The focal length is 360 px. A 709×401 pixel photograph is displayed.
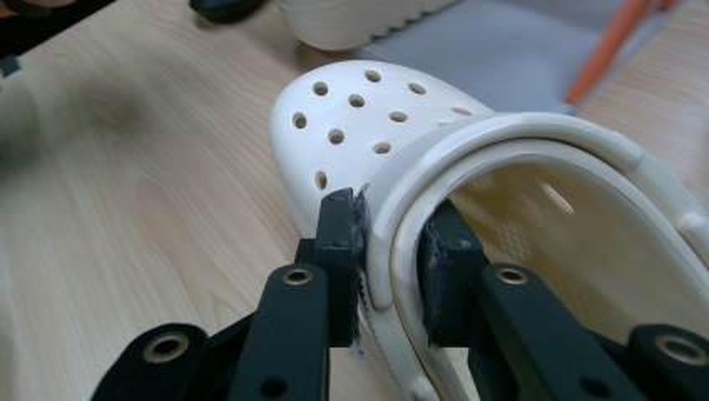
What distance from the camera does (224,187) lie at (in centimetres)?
25.1

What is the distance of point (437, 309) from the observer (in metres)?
0.076

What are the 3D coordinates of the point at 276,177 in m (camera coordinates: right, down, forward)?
(-0.052, -0.015, 0.246)

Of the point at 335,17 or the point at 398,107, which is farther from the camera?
the point at 335,17

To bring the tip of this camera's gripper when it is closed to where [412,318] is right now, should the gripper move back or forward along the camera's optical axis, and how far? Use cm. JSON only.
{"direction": "back", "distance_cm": 3.0}

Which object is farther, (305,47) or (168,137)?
(305,47)

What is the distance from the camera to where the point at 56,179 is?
0.295 m

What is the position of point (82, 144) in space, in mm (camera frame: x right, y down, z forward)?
(-235, -48, 313)

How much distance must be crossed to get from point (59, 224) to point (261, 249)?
17.0 cm

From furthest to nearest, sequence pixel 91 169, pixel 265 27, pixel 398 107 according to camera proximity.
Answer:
pixel 265 27, pixel 91 169, pixel 398 107

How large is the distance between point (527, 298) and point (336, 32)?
0.253 metres

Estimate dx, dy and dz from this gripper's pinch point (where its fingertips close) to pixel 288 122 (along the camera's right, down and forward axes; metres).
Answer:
(-0.038, -0.041, 0.048)

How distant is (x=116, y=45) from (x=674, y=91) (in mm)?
500

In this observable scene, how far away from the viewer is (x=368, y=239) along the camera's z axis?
85mm

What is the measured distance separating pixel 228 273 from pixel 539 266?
0.547 ft

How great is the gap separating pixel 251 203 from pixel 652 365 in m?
0.218

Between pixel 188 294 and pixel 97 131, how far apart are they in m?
0.203

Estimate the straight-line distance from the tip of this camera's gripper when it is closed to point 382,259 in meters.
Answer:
0.031

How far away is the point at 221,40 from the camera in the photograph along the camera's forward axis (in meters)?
0.356

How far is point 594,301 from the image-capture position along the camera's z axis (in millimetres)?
102

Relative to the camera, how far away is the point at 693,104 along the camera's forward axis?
21.2 cm

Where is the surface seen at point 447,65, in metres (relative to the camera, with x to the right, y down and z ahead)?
(0.066, -0.095, 0.257)

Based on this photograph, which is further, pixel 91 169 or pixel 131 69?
pixel 131 69

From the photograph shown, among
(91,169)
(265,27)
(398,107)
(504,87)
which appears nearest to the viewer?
(398,107)

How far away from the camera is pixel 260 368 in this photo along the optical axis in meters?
0.049

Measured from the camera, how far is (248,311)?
199mm

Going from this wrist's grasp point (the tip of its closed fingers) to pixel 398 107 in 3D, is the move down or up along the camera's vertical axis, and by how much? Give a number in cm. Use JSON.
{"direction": "up", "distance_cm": 4.3}
